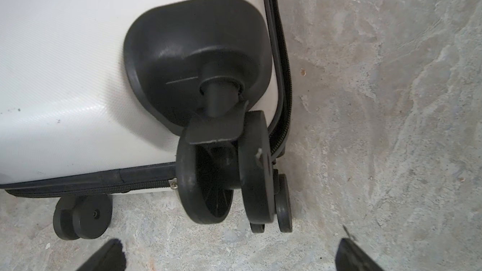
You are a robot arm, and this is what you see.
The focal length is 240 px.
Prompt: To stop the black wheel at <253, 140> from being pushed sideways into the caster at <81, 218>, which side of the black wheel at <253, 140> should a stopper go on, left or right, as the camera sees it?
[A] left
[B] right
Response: A

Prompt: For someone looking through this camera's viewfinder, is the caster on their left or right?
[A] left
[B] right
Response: A

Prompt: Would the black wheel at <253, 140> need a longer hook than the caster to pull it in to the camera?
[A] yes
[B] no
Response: B

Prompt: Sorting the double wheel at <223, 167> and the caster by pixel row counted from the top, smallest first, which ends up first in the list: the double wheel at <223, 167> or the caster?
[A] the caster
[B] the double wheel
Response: B

